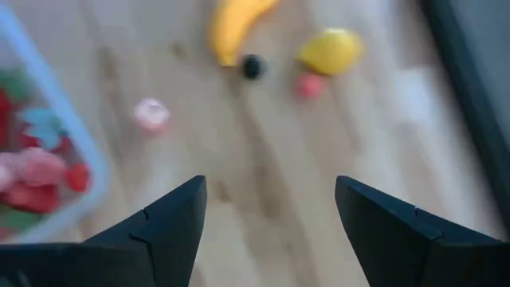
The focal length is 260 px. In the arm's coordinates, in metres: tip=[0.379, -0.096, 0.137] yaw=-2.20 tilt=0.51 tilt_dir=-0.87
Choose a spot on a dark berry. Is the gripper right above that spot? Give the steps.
Dark berry: pixel (252, 60)
Where the gripper would land: (245, 181)
Offset right in the picture ~ 0.004 m
Offset up in the picture ~ 0.112 m
Picture right, in the arm's axes = (cos(yaw), sin(yaw)) = (cos(-2.20), sin(-2.20)) = (-0.589, -0.808)
Picture up, in the arm's axes = (-sin(yaw), cos(yaw)) = (0.808, -0.589)
Move = offset right * picture right + offset up * picture up = 0.004 * (-0.589, -0.808) + 0.112 * (0.808, -0.589) = (0.088, -0.069) m
Target = tip + move = (0.379, -0.096) + (0.088, -0.069) = (0.467, -0.165) m
Length of the move = sqrt(0.088**2 + (-0.069)**2) = 0.112 m
Lined up (within 0.02 m)? 0.112 >= 0.02, so no
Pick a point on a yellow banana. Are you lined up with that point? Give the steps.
Yellow banana: pixel (236, 13)
Where the gripper would land: (245, 181)
Offset right in the picture ~ -0.012 m
Offset up in the picture ~ 0.151 m
Picture right, in the arm's axes = (cos(yaw), sin(yaw)) = (cos(-2.20), sin(-2.20)) = (-0.589, -0.808)
Picture up, in the arm's axes = (-sin(yaw), cos(yaw)) = (0.808, -0.589)
Move = offset right * picture right + offset up * picture up = -0.012 * (-0.589, -0.808) + 0.151 * (0.808, -0.589) = (0.129, -0.079) m
Target = tip + move = (0.379, -0.096) + (0.129, -0.079) = (0.508, -0.175) m
Length of the move = sqrt(0.129**2 + (-0.079)**2) = 0.151 m
Lined up (within 0.02 m)? 0.151 >= 0.02, so no
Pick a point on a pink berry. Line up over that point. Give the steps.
Pink berry: pixel (311, 82)
Where the gripper would land: (245, 181)
Offset right in the picture ~ 0.061 m
Offset up in the picture ~ 0.094 m
Picture right, in the arm's axes = (cos(yaw), sin(yaw)) = (cos(-2.20), sin(-2.20)) = (-0.589, -0.808)
Picture up, in the arm's axes = (-sin(yaw), cos(yaw)) = (0.808, -0.589)
Move = offset right * picture right + offset up * picture up = 0.061 * (-0.589, -0.808) + 0.094 * (0.808, -0.589) = (0.040, -0.105) m
Target = tip + move = (0.379, -0.096) + (0.040, -0.105) = (0.419, -0.201) m
Length of the move = sqrt(0.040**2 + (-0.105)**2) = 0.112 m
Already lined up (within 0.02 m)? 0.112 >= 0.02, so no
